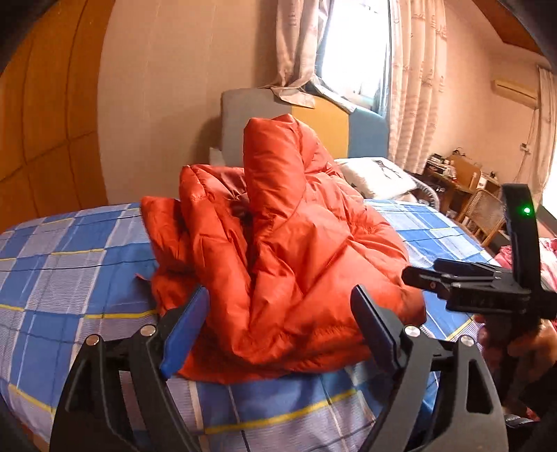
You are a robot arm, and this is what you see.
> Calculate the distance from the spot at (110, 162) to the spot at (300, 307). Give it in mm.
1641 mm
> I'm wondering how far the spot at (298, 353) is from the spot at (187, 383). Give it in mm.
124 mm
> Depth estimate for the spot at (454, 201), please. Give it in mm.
1480 mm
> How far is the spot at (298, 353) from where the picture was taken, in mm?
156 mm
